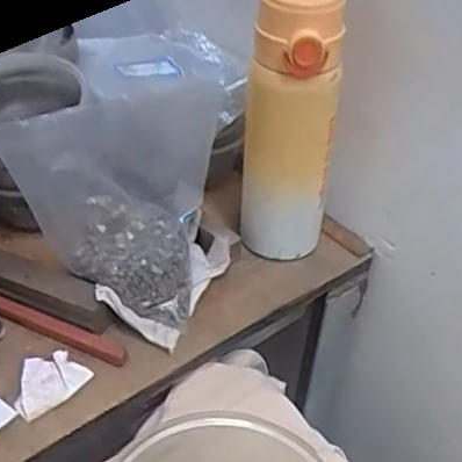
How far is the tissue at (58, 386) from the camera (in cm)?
45.6
